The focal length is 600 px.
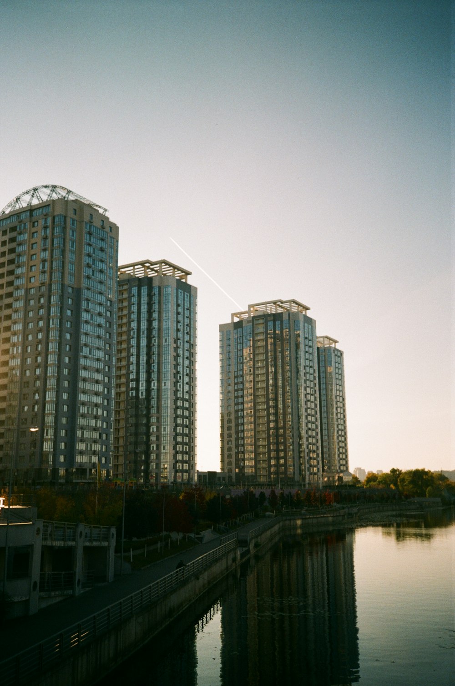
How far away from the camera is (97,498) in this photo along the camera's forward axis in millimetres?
70562

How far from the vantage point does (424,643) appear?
3881cm

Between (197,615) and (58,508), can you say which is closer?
(197,615)

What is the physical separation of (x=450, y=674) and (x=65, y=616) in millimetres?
21045

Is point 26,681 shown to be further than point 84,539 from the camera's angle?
No

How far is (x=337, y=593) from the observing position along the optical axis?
55.7 m

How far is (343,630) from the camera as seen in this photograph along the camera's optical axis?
4172cm

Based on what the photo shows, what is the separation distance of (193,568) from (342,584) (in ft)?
63.0

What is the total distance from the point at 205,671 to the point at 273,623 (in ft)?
38.2

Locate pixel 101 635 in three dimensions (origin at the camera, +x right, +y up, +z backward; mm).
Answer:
(-5975, -13834, -28344)

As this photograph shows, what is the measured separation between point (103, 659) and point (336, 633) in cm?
1862

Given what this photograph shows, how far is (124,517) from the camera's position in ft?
184

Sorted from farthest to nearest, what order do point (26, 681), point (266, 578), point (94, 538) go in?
point (266, 578) → point (94, 538) → point (26, 681)

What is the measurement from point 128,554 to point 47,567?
59.3 ft

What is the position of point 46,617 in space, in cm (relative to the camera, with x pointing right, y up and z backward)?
(-990, -1500, -3278)

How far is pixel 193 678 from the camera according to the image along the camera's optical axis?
103 feet

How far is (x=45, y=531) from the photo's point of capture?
38719 mm

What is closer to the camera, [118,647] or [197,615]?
[118,647]

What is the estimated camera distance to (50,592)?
121 feet

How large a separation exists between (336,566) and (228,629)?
1370 inches

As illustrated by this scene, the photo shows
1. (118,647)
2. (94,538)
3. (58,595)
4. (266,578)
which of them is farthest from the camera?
(266,578)

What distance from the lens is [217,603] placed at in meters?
50.5

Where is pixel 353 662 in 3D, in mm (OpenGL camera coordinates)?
(7292, -18461, -34594)
